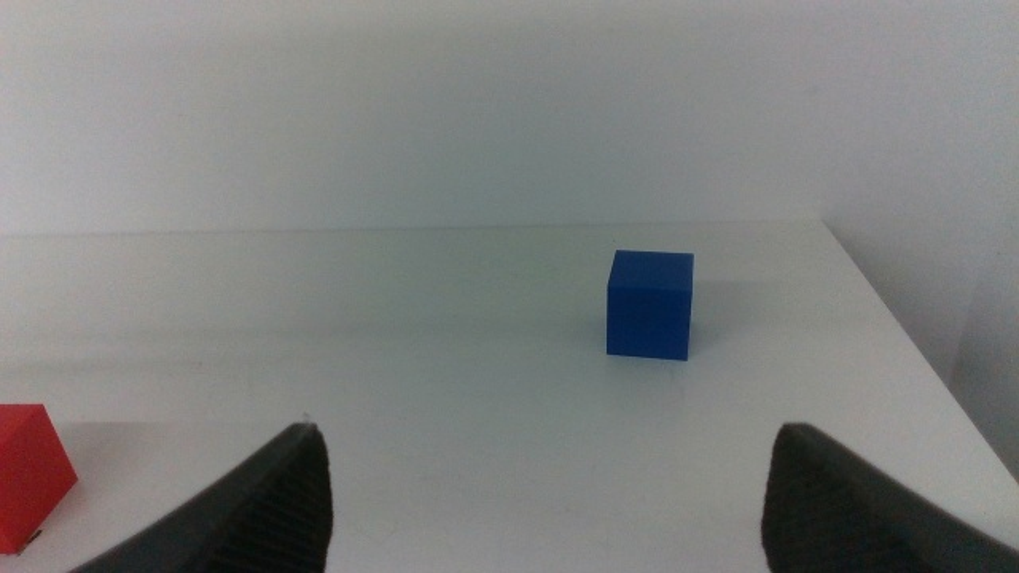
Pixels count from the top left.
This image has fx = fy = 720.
Query: Which way should the gripper drift, right or left, to bump into the red cube at (37, 471)?
Result: Left.
Query: From the camera's view, which way should the blue cube at (653, 276) not be slid if it is meant to get closer to the red cube at (37, 471) sideways: right or left?
Result: Right.
